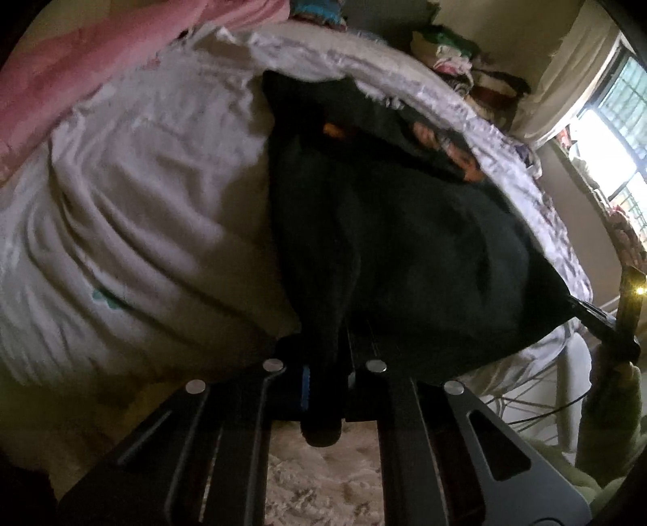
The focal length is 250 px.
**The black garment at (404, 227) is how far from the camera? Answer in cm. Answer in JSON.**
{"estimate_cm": 20.6}

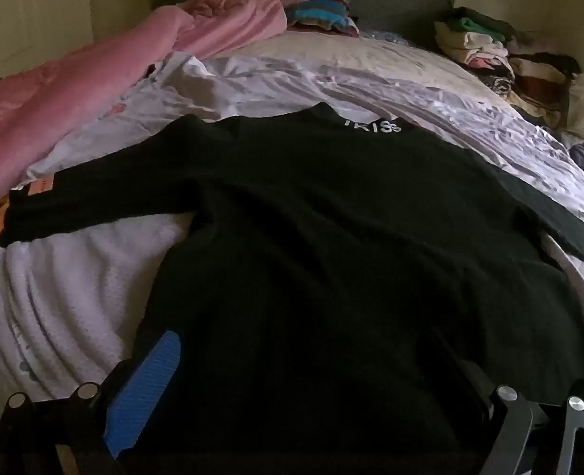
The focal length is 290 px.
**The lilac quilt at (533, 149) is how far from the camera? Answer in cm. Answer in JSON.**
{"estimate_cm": 50.1}

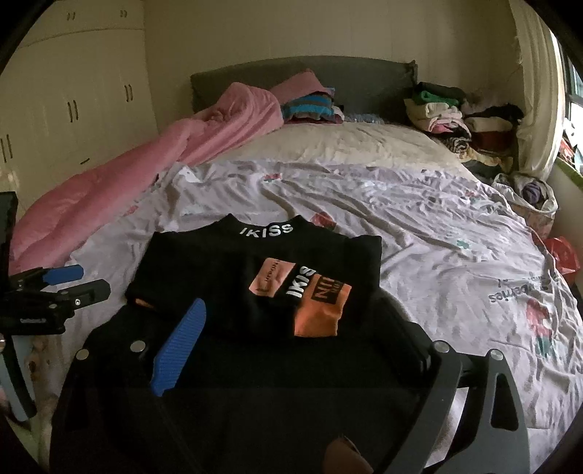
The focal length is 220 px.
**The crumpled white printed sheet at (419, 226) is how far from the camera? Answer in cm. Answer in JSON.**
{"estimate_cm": 39.4}

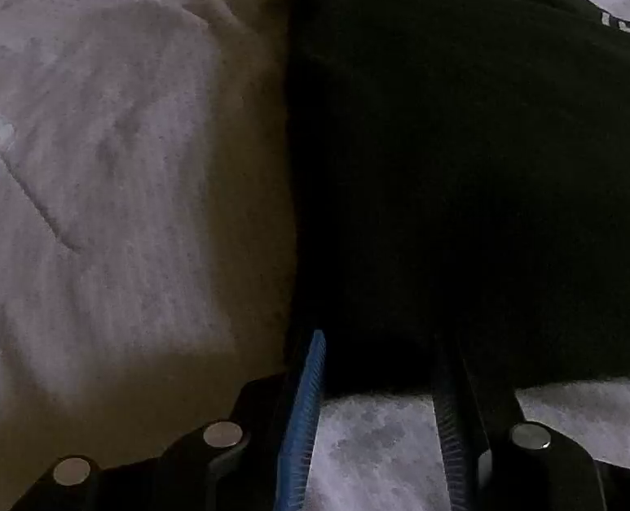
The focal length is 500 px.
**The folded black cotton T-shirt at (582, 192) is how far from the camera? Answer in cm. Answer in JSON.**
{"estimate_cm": 16.2}

